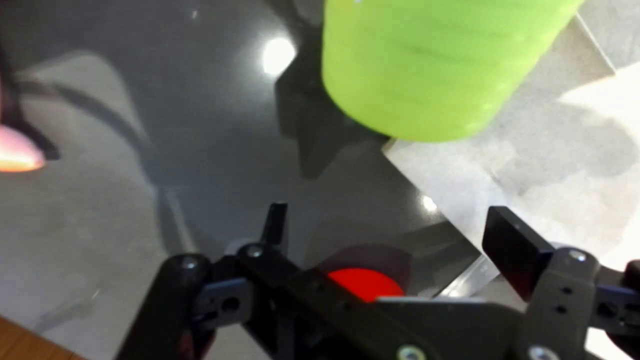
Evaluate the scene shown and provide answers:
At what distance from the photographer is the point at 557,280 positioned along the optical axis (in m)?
0.096

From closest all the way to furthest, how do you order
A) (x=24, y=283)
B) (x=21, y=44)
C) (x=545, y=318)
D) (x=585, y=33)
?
(x=545, y=318) < (x=585, y=33) < (x=21, y=44) < (x=24, y=283)

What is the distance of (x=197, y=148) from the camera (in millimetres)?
184

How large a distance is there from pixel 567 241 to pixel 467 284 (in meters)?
0.057

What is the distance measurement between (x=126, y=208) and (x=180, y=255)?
0.128m

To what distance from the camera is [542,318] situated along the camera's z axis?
79 millimetres

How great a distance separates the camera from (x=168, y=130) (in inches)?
7.08

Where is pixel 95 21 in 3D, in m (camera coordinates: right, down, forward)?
(-0.094, -0.066, 0.153)

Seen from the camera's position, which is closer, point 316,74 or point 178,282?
point 178,282

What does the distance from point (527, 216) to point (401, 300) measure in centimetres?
12.0

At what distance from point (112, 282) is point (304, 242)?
0.474 ft

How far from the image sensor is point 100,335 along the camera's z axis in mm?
296

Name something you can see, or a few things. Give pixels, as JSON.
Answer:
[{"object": "lime-green ridged plastic container", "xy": [435, 69]}]

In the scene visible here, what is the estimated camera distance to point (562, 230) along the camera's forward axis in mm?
186

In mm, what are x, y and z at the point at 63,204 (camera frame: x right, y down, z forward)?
(-152, 14, 216)

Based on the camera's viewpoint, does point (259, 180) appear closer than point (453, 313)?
No

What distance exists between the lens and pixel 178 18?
0.490 feet

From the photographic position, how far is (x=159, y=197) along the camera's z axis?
0.205m
